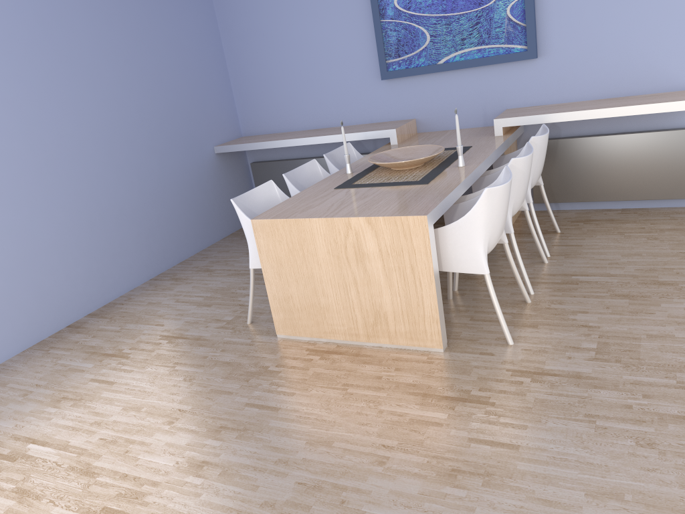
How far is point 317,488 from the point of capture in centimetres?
219

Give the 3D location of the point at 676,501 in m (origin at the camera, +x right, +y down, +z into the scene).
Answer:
(1.05, 0.77, 1.87)

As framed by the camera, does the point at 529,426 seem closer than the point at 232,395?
Yes

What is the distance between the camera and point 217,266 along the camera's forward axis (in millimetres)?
4857

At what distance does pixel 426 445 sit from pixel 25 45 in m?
3.54

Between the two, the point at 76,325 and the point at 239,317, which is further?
the point at 76,325

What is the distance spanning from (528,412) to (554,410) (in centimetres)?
10

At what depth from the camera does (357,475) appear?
7.30 feet

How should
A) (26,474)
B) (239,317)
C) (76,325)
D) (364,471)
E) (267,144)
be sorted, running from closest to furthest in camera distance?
(364,471) → (26,474) → (239,317) → (76,325) → (267,144)

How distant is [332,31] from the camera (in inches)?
199

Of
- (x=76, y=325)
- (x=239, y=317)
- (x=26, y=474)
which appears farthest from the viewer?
(x=76, y=325)

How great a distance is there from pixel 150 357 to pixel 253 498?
5.00 ft

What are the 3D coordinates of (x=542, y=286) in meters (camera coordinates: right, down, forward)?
(1.18, 0.18, 3.49)

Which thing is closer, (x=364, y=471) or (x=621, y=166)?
(x=364, y=471)

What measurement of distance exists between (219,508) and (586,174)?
3.62 metres

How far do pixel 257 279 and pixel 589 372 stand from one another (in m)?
2.52

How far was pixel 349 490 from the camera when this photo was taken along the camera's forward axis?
2.16 metres

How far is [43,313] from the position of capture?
3.99 meters

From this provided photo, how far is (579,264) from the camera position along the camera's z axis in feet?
12.1

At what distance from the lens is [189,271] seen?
4.86m

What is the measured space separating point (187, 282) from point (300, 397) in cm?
212

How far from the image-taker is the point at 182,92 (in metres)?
5.13

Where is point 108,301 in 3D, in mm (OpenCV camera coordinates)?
(-1764, 335, 4464)
